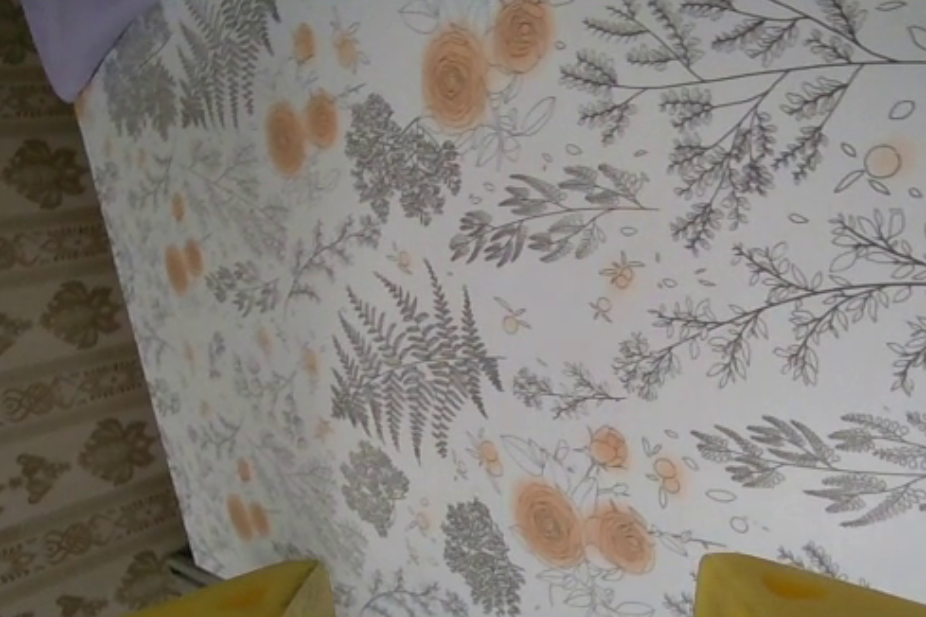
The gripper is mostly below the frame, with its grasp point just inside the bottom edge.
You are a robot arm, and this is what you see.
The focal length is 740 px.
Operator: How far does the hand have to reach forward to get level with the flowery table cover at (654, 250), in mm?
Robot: about 168 millimeters
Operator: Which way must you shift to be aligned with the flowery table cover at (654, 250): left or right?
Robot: right
